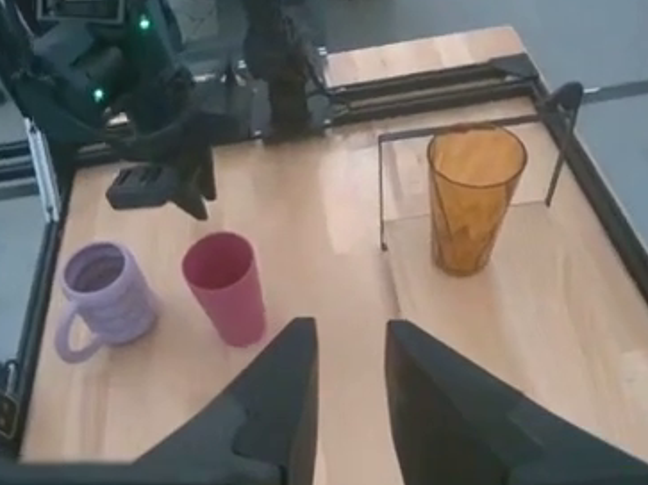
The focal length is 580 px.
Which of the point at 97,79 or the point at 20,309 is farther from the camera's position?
the point at 20,309

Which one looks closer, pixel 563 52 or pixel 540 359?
pixel 540 359

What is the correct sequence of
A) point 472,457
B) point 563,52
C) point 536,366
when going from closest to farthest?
point 472,457 → point 536,366 → point 563,52

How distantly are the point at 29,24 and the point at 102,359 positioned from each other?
39.7 cm

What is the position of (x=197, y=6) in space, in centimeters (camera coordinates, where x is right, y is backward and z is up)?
(-52.9, -241.4, 98.2)

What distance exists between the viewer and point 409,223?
0.72m

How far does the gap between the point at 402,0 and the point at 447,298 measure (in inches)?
92.15

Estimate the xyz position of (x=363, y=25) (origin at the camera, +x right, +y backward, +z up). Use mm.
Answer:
(167, -2574, 944)

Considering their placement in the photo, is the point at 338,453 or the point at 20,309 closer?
the point at 338,453

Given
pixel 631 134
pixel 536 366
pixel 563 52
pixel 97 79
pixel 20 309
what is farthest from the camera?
pixel 563 52

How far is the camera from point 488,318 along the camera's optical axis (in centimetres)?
62.4

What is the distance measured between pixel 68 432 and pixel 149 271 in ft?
0.74

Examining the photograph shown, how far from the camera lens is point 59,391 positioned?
65.6 centimetres

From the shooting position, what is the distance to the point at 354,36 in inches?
99.58

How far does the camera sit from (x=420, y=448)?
0.278 ft

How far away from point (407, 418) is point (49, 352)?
70.6cm

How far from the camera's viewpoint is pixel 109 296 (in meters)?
0.62

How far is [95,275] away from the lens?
2.175ft

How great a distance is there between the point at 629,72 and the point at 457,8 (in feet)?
2.54

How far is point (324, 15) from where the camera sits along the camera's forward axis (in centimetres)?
266.1

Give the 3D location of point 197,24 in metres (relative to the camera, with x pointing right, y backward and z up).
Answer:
(-0.509, -2.319, 0.872)

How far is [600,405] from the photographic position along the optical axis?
1.820 feet

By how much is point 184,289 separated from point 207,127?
29.5cm
